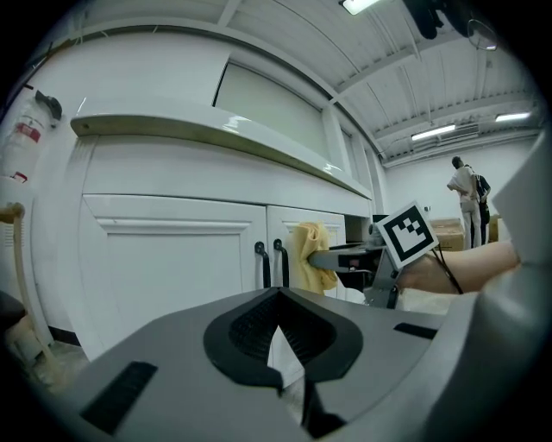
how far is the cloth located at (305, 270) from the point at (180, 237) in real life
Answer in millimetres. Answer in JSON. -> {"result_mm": 208}
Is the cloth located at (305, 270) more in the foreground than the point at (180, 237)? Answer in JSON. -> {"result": false}
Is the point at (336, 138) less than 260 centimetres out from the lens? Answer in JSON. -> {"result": true}
